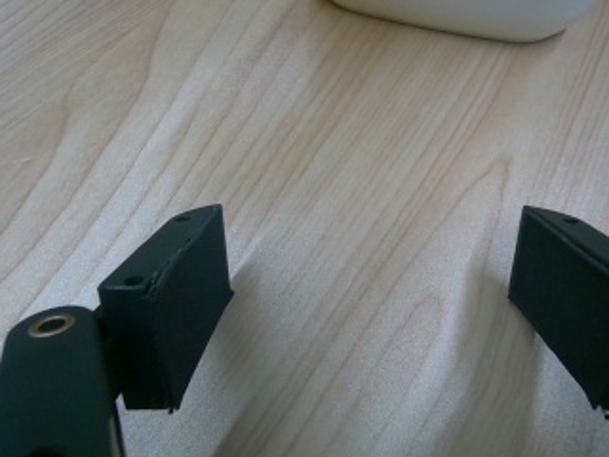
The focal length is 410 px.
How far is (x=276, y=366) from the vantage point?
0.315ft

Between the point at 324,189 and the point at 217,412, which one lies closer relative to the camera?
the point at 217,412

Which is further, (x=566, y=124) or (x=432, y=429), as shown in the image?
(x=566, y=124)

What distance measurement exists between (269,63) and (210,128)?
0.032 meters

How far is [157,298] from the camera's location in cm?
6.5

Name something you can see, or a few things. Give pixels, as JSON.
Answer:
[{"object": "white container", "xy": [469, 14]}]

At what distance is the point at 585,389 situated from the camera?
0.066 meters

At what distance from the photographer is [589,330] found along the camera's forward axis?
0.065 m

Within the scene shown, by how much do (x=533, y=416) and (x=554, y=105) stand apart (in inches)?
3.72

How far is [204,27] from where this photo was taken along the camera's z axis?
0.496 feet

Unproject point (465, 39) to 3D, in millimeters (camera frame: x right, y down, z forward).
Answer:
(57, -67, 141)

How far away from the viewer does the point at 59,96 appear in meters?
0.140

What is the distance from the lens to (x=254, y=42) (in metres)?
0.146

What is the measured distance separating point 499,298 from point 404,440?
0.135 feet

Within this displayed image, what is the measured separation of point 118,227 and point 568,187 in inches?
4.95

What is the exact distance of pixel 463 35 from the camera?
14.2 cm

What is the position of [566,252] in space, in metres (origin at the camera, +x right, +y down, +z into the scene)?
(0.047, 0.004, 0.070)

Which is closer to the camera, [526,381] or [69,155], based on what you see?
[526,381]
